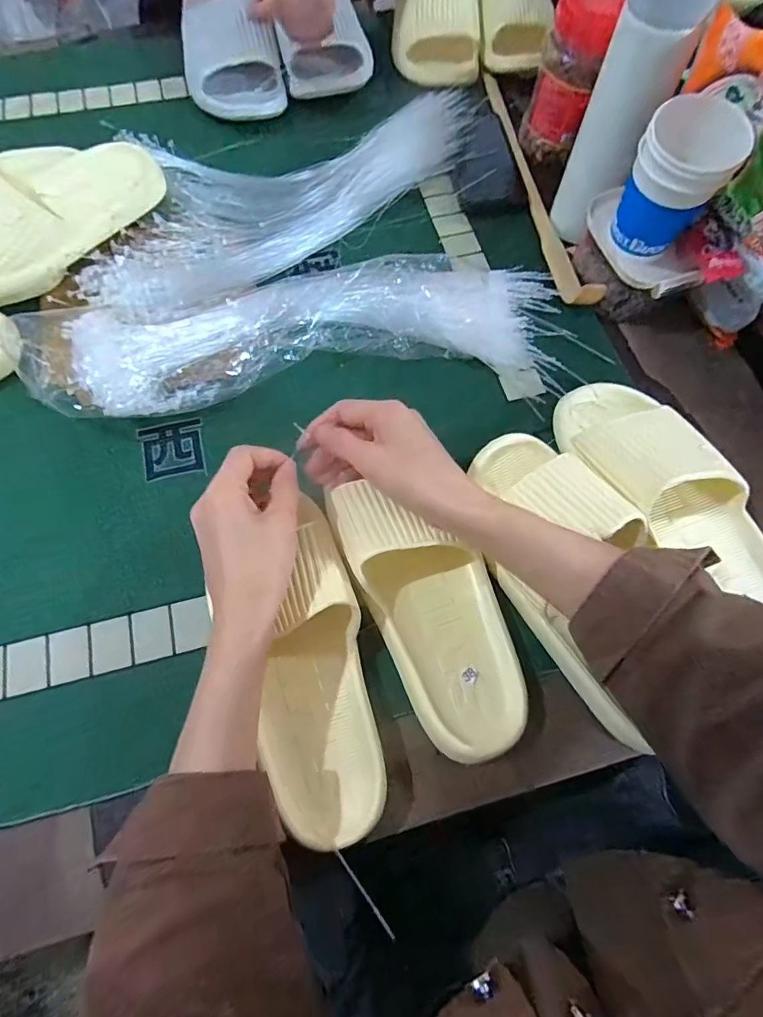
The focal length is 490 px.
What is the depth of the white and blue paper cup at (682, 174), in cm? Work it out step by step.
Opposite edges: (735, 103), (615, 245)
Physical size: about 14.8 cm
Size in the image = sqrt((735 - 615)^2 + (245 - 103)^2) = 186 px
Distance from the camera = focal length * physical size / size in the image = 490 * 14.8 / 186 = 39.0 cm
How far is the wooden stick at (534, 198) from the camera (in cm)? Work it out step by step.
Opposite edges: (481, 76), (600, 302)
Physical size: about 28.3 cm
Size in the image = sqrt((600 - 481)^2 + (302 - 76)^2) = 255 px
Distance from the camera = focal length * physical size / size in the image = 490 * 28.3 / 255 = 54.4 cm
